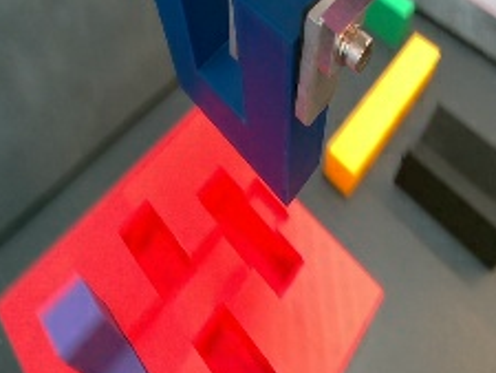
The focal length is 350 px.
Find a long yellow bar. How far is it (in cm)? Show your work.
Pixel: (362, 135)
Edges: (331, 179), (429, 43)
Size in pixels = sqrt((429 - 331)**2 + (179 - 43)**2) = 168 px
Actual size ~ 20.3 cm
Distance = focal length * actual size / size in pixels = 350 * 20.3 / 168 = 42.3 cm
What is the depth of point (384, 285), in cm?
34.7
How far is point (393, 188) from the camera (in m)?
0.40
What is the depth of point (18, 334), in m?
0.27
